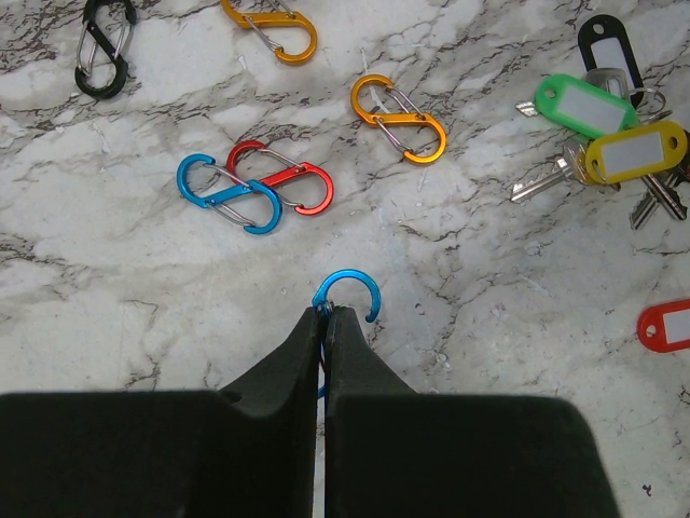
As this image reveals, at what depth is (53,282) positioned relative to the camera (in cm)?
19.0

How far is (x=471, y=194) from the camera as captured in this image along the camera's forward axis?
197 mm

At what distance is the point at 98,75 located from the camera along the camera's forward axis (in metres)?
0.20

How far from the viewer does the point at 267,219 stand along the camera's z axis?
0.635 feet

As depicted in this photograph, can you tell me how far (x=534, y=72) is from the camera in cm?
20.0

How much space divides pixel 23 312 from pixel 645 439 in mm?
291

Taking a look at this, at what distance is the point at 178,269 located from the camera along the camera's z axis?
0.630 feet

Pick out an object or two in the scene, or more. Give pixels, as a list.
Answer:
- blue carabiner keyring (347, 291)

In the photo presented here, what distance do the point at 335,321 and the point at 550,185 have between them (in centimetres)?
13.1

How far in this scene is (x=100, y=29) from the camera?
195 mm

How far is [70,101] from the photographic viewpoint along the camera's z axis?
19.4 cm

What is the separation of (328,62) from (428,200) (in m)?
0.08

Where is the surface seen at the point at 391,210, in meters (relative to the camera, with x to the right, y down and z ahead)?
(0.020, -0.025, 0.196)

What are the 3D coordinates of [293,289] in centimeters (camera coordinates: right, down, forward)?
(-2.5, 1.1, 19.3)

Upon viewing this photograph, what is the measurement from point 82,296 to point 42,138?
0.247 ft
